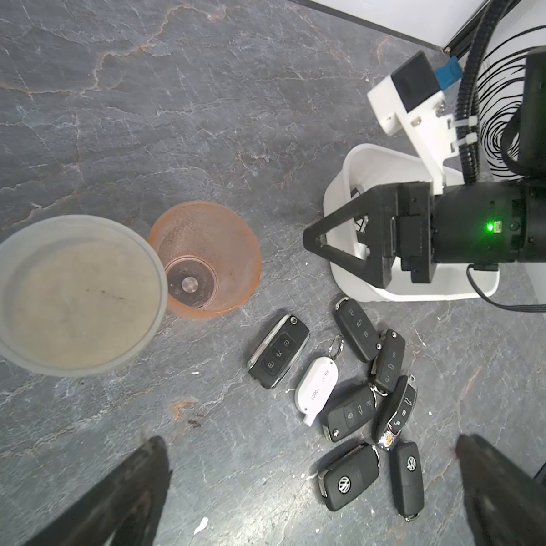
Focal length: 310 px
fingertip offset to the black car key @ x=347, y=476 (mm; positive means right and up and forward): 33, -194, 111
